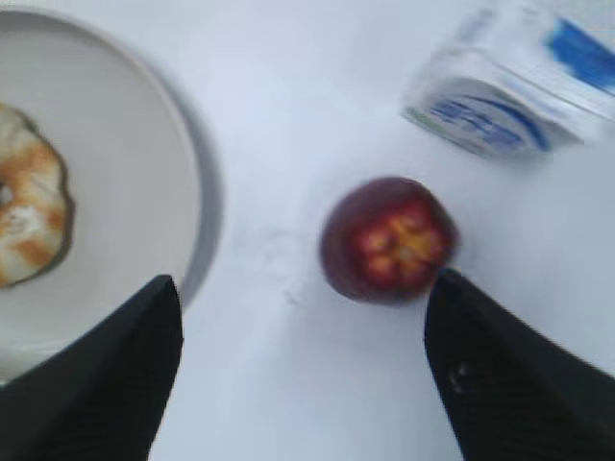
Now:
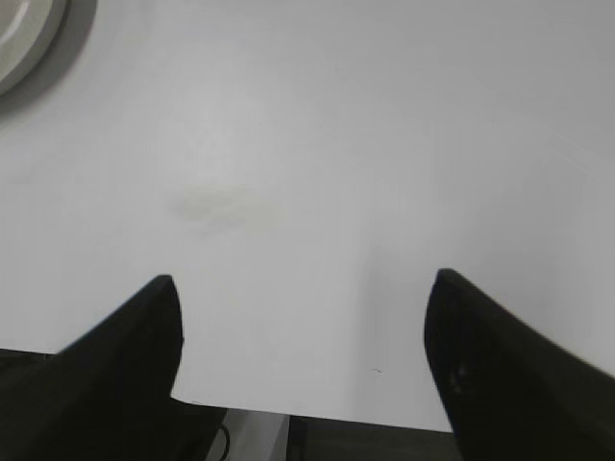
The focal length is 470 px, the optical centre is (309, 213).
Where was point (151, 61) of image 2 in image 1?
[236, 378]
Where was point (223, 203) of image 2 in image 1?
out of view
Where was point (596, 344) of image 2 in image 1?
out of view
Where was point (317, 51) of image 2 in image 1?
[419, 444]
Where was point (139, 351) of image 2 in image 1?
on the gripper
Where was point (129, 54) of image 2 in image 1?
[214, 360]
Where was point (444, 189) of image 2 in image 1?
out of view
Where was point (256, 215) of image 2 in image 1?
out of view
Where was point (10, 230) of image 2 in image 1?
out of view
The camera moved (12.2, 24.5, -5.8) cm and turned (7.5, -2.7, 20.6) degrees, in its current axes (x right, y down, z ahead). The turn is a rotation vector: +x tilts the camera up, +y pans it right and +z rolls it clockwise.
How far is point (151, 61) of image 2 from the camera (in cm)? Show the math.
Same point in image 1: (236, 378)
Lens distortion: small
With the camera's turn undone = (236, 378) rotated by (-7.5, 2.7, -20.6) degrees = (332, 461)
Parallax in y = 461 - 61 = 400 px
Pixels from centre = 461 - 213 = 248 px
Depth = (focal length * move down - pixels from centre * move ahead) / parallax = (470 * 24.5 - 248 * (-5.8)) / 400 = (11515 - (-1438.4)) / 400 = 12953.4 / 400 = 32.4 cm
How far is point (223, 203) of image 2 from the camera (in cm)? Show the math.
Same point in image 1: out of view, so can't triangulate
Depth ≈ 32.0 cm
